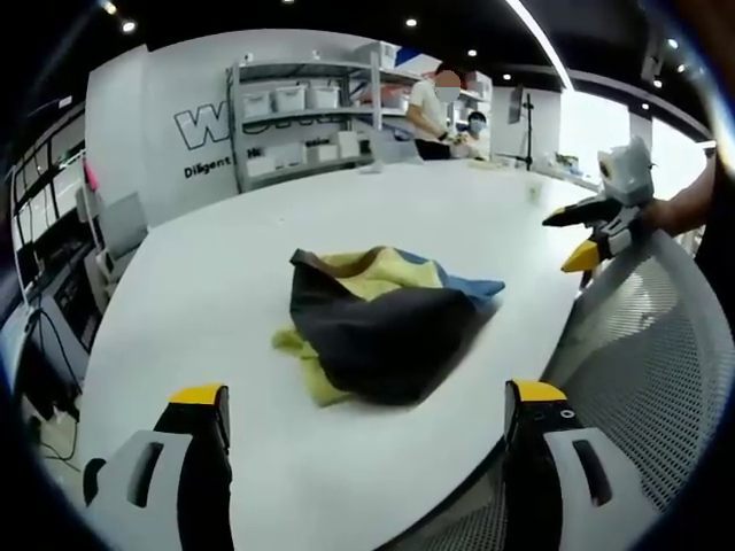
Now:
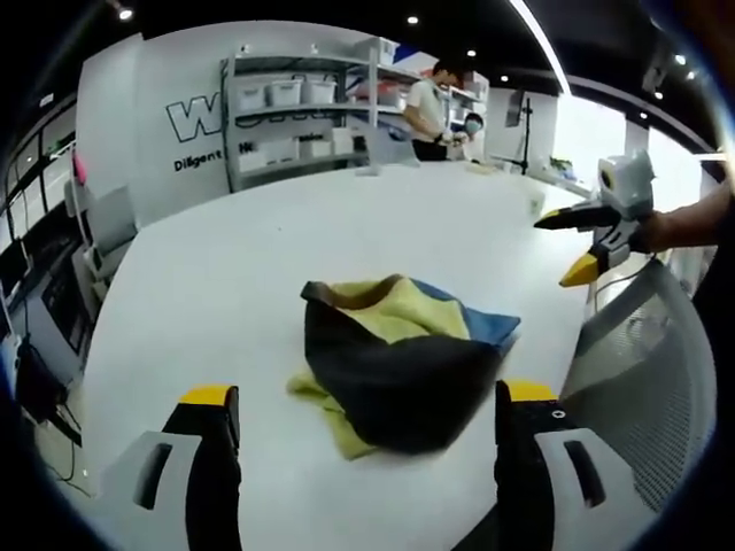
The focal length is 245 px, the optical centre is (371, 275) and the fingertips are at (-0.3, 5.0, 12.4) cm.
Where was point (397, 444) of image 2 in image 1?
[371, 392]
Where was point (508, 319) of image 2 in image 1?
[490, 283]
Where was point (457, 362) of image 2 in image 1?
[429, 308]
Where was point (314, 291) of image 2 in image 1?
[302, 257]
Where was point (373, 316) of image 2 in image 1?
[359, 283]
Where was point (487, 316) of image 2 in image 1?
[470, 281]
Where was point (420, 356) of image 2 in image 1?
[392, 303]
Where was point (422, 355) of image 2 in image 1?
[393, 302]
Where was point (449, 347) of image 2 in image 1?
[421, 296]
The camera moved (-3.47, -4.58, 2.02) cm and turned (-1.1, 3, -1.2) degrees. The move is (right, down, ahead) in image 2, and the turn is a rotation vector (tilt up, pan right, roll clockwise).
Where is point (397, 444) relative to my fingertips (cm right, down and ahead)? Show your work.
Match in image 1: (371, 392)
Lens distortion: too large to triangulate
Estimated depth ≈ 15.5 cm
Right of the camera ≈ 2.0 cm
Down from the camera ≈ 13.1 cm
From the fingertips = (right, down, depth) - fingertips = (2.0, 13.1, 15.5) - (-0.3, 5.0, 12.4) = (2.3, 8.1, 3.1) cm
Between the fingers? no
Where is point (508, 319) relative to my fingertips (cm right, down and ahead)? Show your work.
Match in image 1: (490, 283)
Lens distortion: too large to triangulate
Estimated depth ≈ 25.7 cm
Right of the camera ≈ 16.4 cm
Down from the camera ≈ 5.4 cm
From the fingertips = (right, down, depth) - fingertips = (16.4, 5.4, 25.7) - (-0.3, 5.0, 12.4) = (16.7, 0.4, 13.3) cm
Between the fingers? no
